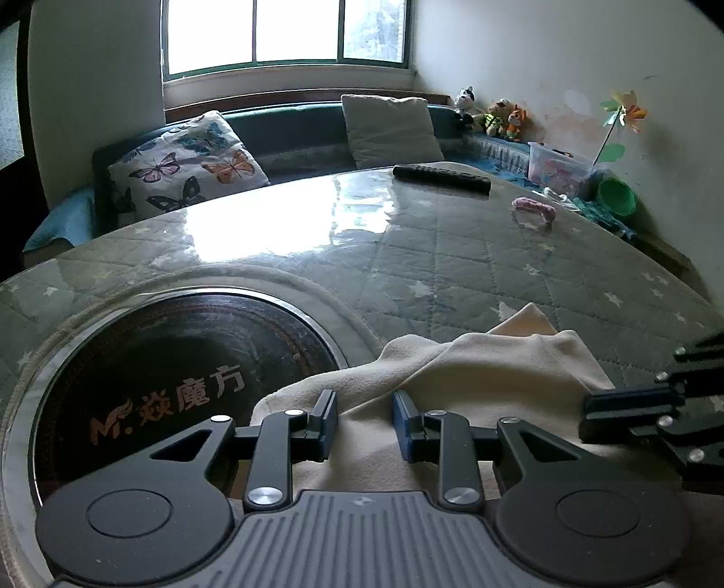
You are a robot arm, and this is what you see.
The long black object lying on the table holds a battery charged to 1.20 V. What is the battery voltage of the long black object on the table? 1.20 V
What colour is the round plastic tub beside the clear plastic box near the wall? The round plastic tub is green.
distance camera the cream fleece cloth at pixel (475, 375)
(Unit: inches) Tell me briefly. Maybe 6.6 inches.
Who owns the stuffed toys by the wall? The photo doesn't show who owns the stuffed toys, so I can't tell.
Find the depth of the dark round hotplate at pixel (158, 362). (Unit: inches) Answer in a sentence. It's about 8.0 inches away.
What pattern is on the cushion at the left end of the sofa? Butterflies
